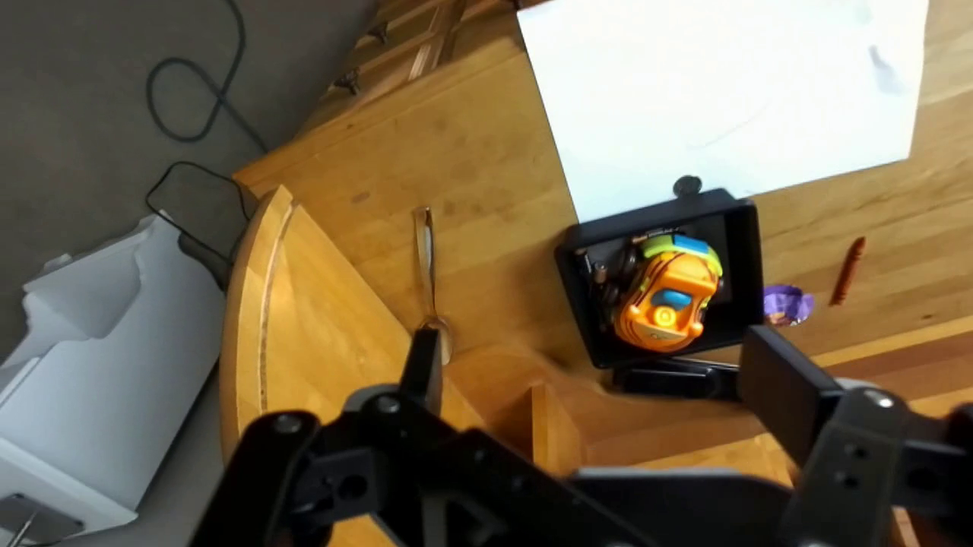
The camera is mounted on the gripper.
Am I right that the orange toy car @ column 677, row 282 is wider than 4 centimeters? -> yes
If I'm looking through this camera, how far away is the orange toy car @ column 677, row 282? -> 0.476 meters
